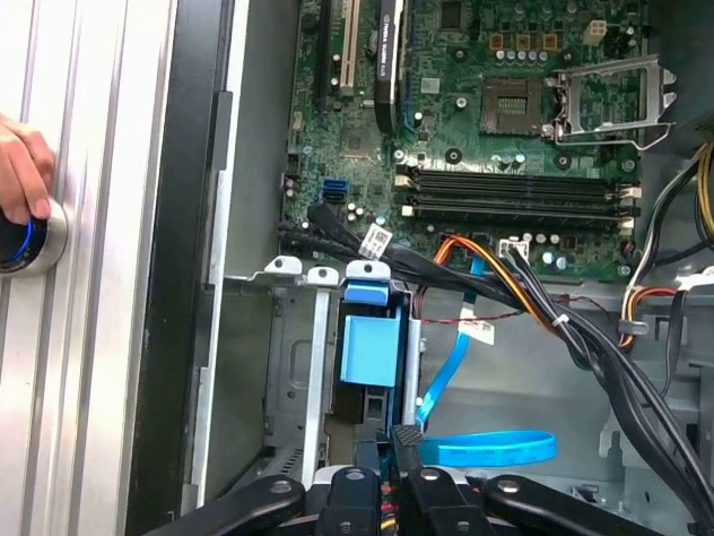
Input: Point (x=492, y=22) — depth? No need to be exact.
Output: Along the camera's viewing axis, point (x=492, y=22) is 13 inches out.
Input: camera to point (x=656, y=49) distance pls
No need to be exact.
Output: From where the picture was taken, point (x=656, y=49) is about 12 inches away.
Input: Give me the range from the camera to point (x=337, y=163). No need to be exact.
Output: Point (x=337, y=163) sits 13 inches from the camera.
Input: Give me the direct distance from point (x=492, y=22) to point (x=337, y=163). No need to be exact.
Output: The real-world distance between point (x=492, y=22) and point (x=337, y=163) is approximately 6 inches.
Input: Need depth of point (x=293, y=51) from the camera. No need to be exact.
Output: In this image, the depth of point (x=293, y=51) is roughly 13 inches.
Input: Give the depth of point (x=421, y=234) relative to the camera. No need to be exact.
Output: Looking through the camera, point (x=421, y=234) is about 12 inches away.
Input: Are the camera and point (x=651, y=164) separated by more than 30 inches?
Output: no
